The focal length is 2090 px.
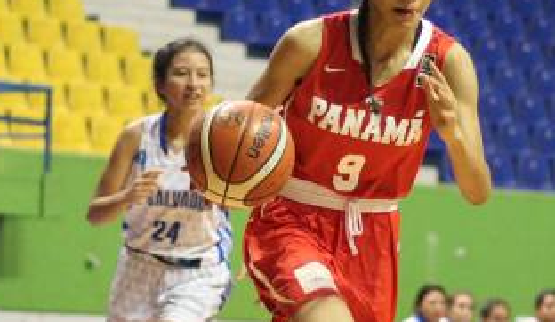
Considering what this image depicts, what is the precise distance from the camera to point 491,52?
80.9ft

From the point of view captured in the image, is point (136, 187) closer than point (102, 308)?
Yes

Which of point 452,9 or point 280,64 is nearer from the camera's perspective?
point 280,64

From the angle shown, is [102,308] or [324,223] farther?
[102,308]

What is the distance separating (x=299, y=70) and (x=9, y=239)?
12.7 m

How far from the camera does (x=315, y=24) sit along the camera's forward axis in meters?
6.50

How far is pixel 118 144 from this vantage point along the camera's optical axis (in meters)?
9.02

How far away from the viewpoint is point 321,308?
20.0 feet

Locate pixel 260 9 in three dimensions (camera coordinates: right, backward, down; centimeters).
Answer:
(-19, -2308, -166)

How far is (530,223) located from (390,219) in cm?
1641

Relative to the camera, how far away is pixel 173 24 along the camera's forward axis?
22368mm

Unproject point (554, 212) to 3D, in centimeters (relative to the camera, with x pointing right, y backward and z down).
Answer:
(303, -2293, 56)

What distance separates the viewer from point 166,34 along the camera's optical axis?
22.2 meters

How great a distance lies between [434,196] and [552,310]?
3196mm

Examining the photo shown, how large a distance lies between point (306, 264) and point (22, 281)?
13.0 metres

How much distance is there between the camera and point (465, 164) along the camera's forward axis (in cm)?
633

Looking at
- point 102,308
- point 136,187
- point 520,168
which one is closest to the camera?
point 136,187

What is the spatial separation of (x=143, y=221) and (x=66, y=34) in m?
12.3

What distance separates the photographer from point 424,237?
21.7 meters

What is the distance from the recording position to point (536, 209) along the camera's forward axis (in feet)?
74.8

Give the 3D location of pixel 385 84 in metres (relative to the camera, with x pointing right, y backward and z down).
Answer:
(0.33, -6.45, -0.23)

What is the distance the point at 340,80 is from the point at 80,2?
1548 cm

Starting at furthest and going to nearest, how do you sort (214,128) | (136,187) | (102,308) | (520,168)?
1. (520,168)
2. (102,308)
3. (136,187)
4. (214,128)
